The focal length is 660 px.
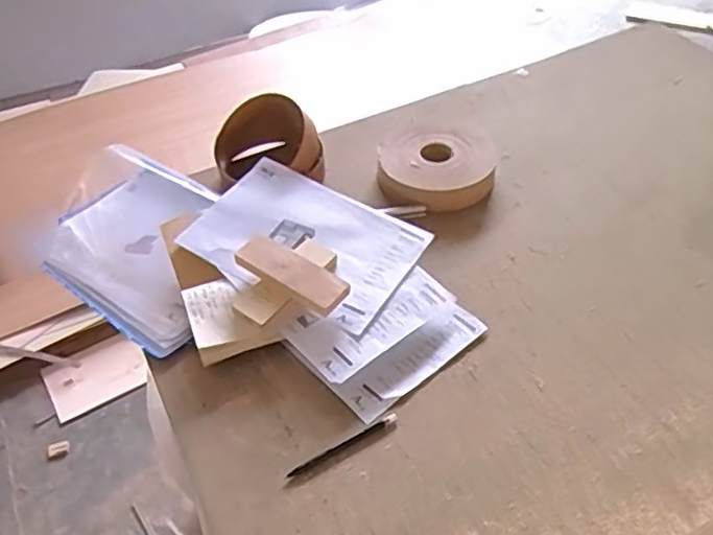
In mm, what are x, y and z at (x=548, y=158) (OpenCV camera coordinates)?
(322, -183, 1114)

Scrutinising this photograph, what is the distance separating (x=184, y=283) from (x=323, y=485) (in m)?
0.336

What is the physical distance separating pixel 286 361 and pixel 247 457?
133mm

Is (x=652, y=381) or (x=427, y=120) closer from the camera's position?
(x=652, y=381)

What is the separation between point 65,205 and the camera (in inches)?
41.36

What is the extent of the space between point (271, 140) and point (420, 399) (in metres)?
0.554

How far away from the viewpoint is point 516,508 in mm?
676

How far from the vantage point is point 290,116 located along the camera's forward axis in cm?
108.2

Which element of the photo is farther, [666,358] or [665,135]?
[665,135]

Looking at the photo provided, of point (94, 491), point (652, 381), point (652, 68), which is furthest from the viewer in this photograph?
point (94, 491)

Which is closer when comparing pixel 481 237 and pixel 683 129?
pixel 481 237

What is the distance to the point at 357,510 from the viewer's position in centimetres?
68.2

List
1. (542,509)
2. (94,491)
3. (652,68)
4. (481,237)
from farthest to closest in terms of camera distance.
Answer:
(94,491), (652,68), (481,237), (542,509)

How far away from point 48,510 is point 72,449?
0.159 meters

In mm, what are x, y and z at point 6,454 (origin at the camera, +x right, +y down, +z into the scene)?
(-892, 475, 1692)

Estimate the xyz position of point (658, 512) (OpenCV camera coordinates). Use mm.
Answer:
(305, 247, 669)

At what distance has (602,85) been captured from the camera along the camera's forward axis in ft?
4.191

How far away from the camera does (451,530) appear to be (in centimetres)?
66.4

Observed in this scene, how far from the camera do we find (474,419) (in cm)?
75.8

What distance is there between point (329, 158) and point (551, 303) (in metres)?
0.445

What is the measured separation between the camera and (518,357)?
2.691ft

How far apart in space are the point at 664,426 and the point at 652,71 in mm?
844

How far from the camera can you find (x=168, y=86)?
2.694 meters
